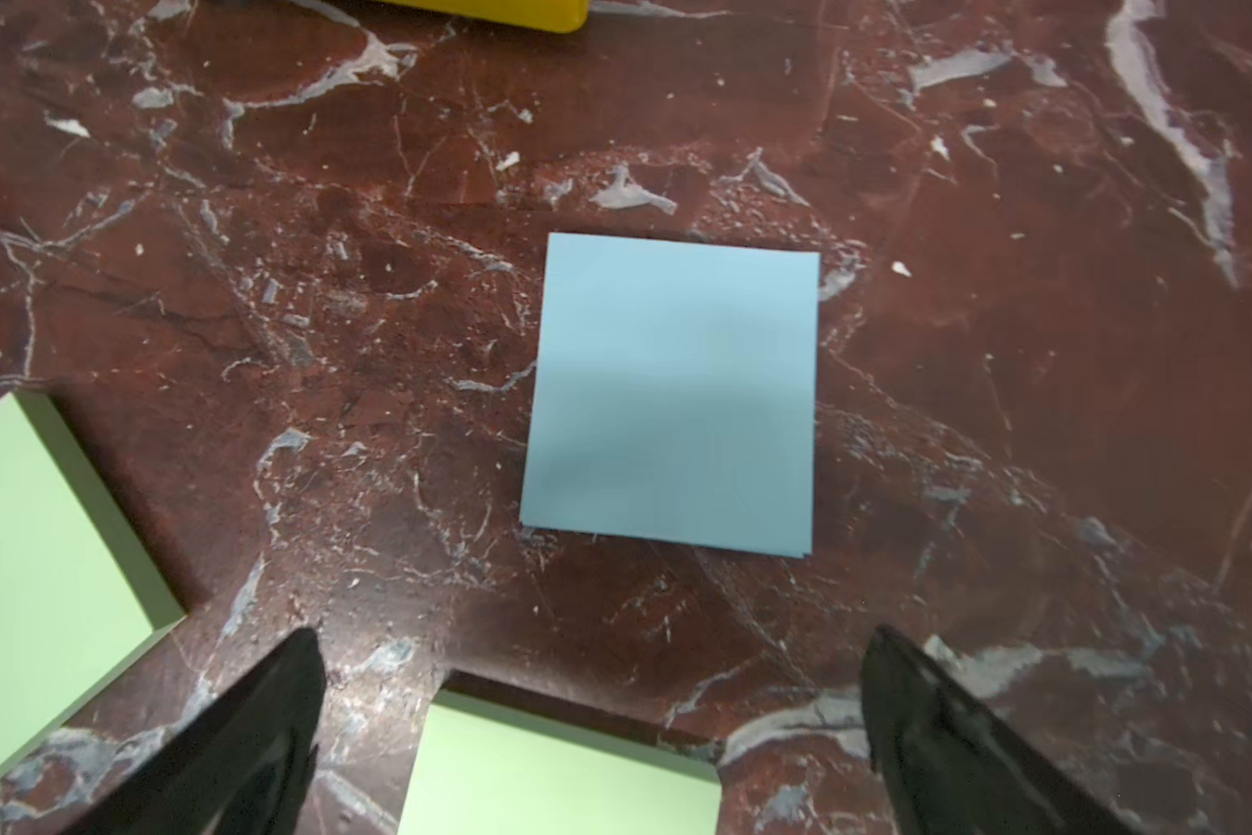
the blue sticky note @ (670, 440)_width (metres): 0.08
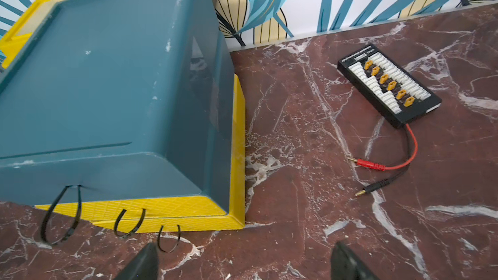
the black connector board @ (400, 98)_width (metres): 0.07
